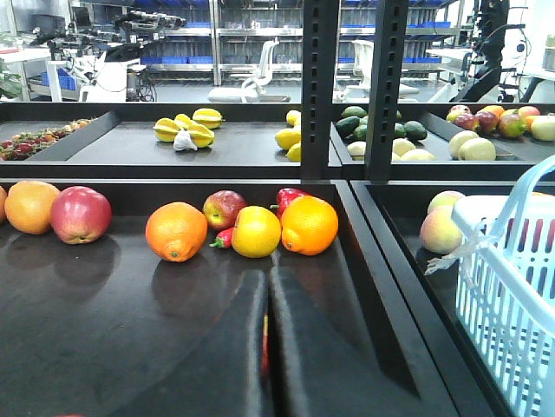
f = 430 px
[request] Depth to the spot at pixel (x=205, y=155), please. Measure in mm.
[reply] 1236 mm
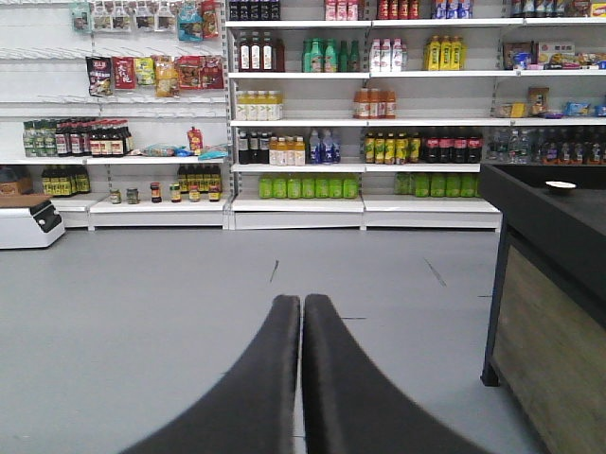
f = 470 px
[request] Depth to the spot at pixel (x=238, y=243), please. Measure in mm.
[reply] 2928 mm
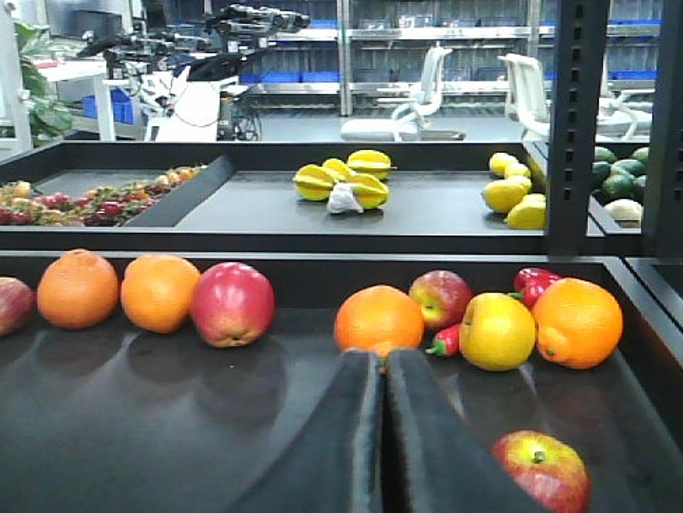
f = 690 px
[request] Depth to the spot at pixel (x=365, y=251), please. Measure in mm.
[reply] 1003 mm
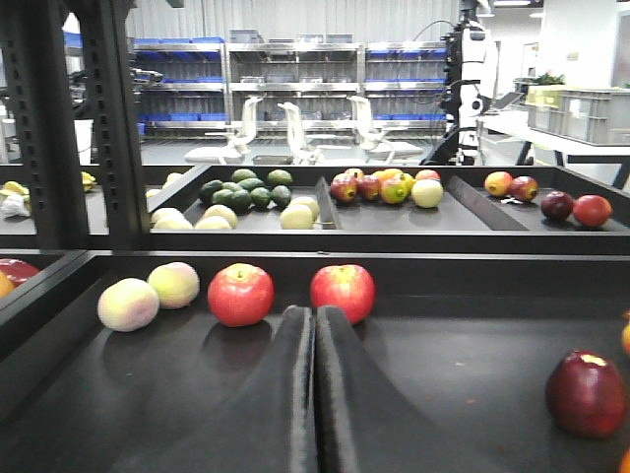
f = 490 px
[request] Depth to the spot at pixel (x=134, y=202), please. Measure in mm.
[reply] 884 mm
